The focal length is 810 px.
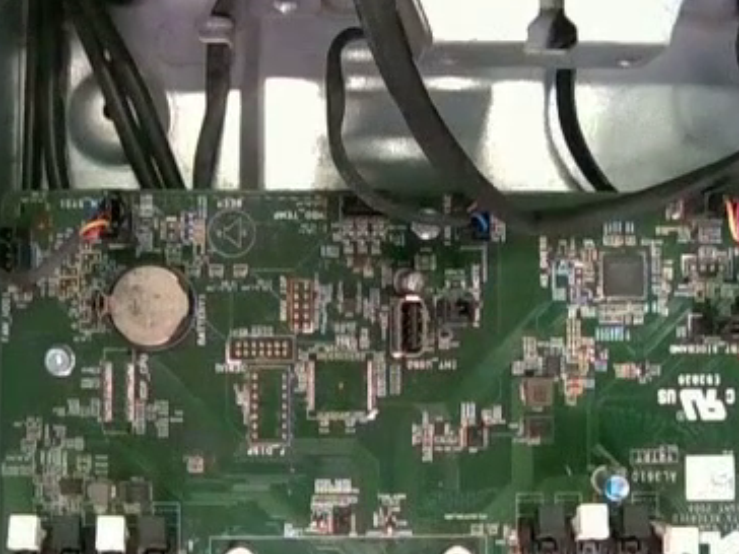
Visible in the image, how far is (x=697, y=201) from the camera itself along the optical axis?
0.22m

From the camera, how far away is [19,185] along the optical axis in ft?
0.71

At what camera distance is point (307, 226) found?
21.1 centimetres

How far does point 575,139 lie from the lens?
0.728ft

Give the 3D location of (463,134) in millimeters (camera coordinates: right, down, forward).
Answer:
(26, -40, 230)

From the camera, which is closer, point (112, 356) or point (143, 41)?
point (112, 356)

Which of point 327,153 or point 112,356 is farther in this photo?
point 327,153

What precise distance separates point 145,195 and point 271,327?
48mm

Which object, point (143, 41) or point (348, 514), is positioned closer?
point (348, 514)

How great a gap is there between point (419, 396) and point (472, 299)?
0.03 metres

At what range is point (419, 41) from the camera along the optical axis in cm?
13.8

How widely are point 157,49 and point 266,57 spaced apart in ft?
0.10

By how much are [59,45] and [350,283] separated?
0.11 m

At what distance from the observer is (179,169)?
224 mm

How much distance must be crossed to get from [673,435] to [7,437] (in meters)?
0.17

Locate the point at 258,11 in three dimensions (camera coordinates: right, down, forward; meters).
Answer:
(-0.031, -0.075, 0.228)

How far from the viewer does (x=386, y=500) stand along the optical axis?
20.8cm

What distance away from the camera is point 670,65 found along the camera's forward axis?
23.7cm

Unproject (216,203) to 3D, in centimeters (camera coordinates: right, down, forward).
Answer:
(-4.0, -1.9, 21.0)

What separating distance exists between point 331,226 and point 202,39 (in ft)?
0.21

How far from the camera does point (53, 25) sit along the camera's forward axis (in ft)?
0.73
